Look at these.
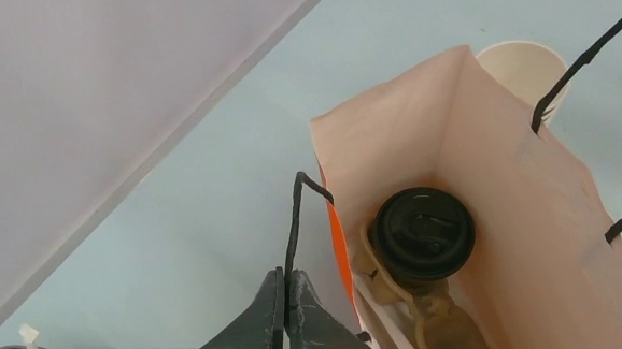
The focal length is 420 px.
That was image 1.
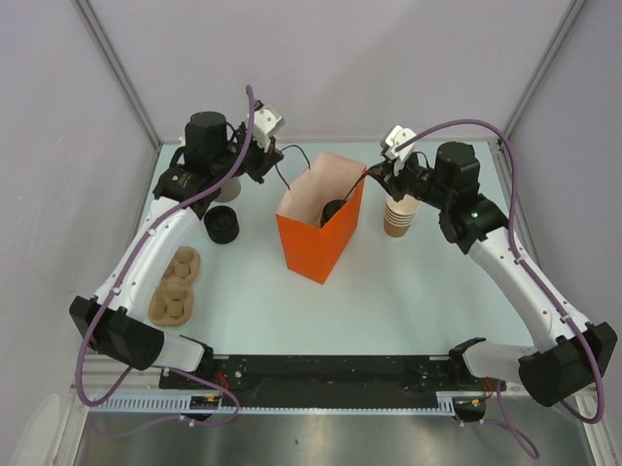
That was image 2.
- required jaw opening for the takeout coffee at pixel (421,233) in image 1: 3.5 inches.
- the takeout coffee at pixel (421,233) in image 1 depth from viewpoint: 14.6 inches.
